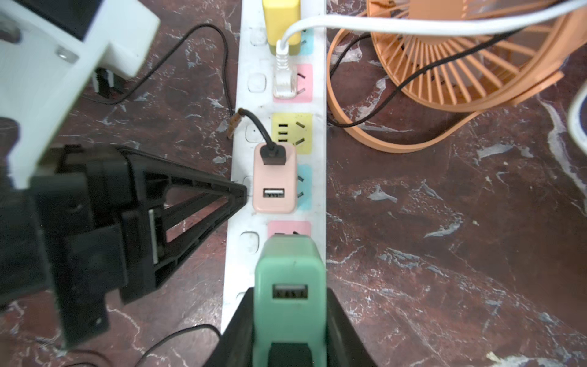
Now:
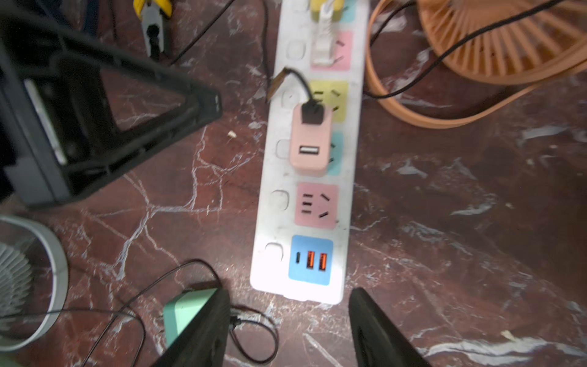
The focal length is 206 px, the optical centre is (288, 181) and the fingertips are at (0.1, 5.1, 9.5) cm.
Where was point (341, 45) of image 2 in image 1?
[302, 77]
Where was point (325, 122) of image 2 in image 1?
[289, 161]
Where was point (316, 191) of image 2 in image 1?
[288, 229]
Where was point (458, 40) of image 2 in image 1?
[411, 72]
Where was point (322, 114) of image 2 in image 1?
[284, 154]
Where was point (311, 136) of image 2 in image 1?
[274, 177]
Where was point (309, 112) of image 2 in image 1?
[269, 155]
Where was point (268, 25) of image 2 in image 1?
[228, 57]
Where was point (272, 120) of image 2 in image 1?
[236, 155]
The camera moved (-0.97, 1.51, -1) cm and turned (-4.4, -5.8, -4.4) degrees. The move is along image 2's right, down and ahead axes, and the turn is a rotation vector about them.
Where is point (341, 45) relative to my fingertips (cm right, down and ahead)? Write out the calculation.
In image 1: (302, 77)
Lens distortion: small, but non-square pixels can throw off triangulation
Depth ≈ 17.9 cm
Right of the camera ≈ 4.6 cm
Down from the camera ≈ -11.0 cm
From the fingertips = (right, down, depth) - fingertips = (4.6, -11.0, 17.9) - (0.1, 5.1, 9.5) = (4.5, -16.1, 8.4) cm
Between the fingers? no
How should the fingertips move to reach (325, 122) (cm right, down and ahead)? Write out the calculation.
In image 1: (289, 161)
Lens distortion: small, but non-square pixels can throw off triangulation
Depth ≈ 13.0 cm
Right of the camera ≈ 2.3 cm
Down from the camera ≈ -3.4 cm
From the fingertips = (right, down, depth) - fingertips = (2.3, -3.4, 13.0) - (0.1, 5.1, 9.5) = (2.2, -8.5, 3.5) cm
Between the fingers? no
